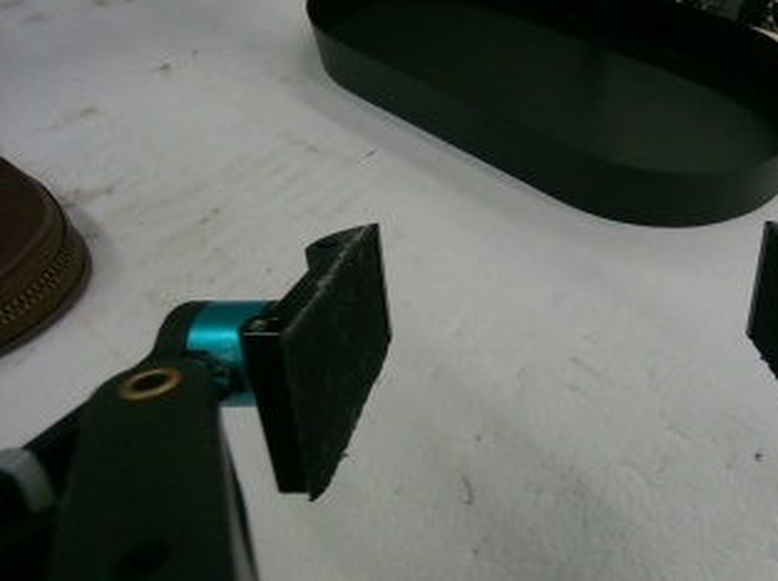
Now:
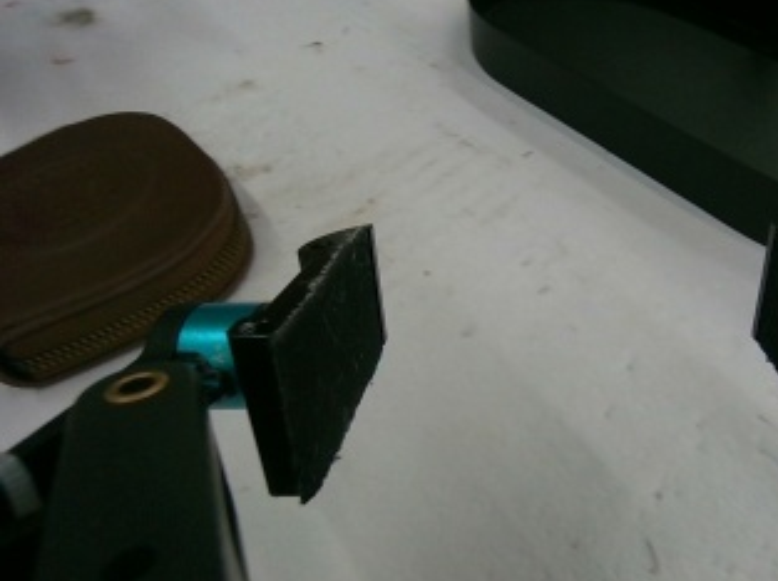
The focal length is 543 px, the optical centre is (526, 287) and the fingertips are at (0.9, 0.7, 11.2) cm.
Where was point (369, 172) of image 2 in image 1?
[214, 184]
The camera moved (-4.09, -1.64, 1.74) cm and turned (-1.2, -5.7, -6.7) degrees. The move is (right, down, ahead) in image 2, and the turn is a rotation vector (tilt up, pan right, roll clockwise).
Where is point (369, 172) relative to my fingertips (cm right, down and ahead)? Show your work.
Match in image 1: (214, 184)
Lens distortion: small
Without the rotation = (214, 184) rotated by (1.2, 5.7, 6.7) degrees = (295, 146)
Shift in x = 295 − 369 = -74 px
Pixels from centre = 295 − 526 = -231 px
Depth = (focal length × move right − pixels from centre × move ahead) ÷ shift = (543 × (-4.09) − (-231) × 1.74) ÷ (-74) = (-2220.87 − (-401.94)) ÷ (-74) = -1818.93 ÷ (-74) = 24.6 cm
Right of the camera = (x − centre x) × depth ÷ focal length = (369 − 526) × 24.6 ÷ 543 = -7.1 cm
Down from the camera = (y − centre y) × depth ÷ focal length = (172 − 287) × 24.6 ÷ 543 = -5.2 cm
Offset = (right, down, depth) − fingertips = (-7.1, -5.2, 24.6) − (0.9, 0.7, 11.2) = (-8.0, -5.9, 13.4) cm
If I closed now, would that point be between the fingertips? no
